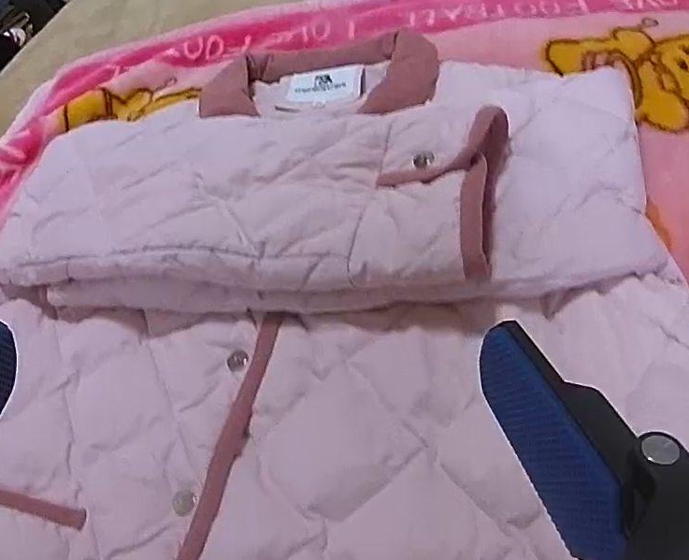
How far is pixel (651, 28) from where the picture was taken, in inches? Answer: 20.0
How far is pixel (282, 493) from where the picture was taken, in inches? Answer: 11.3
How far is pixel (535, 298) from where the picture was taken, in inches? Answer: 12.9
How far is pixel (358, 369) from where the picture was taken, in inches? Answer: 13.0
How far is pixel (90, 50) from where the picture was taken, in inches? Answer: 35.9
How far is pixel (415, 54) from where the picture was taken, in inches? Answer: 20.1
